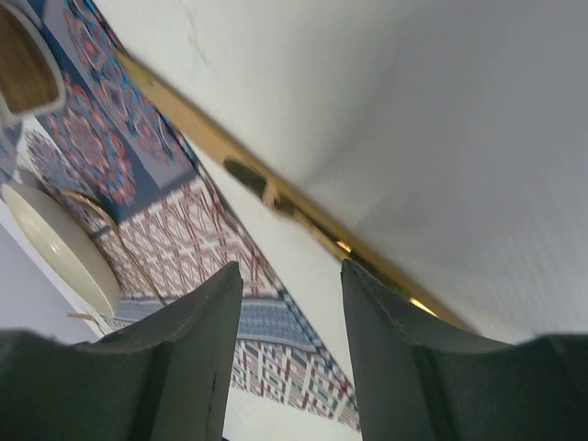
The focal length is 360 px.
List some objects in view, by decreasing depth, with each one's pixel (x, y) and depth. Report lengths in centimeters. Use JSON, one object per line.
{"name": "white oval bowl", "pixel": [61, 242], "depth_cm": 36.5}
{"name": "patterned cloth", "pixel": [108, 143], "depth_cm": 24.8}
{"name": "wooden stick", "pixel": [189, 118], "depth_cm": 17.5}

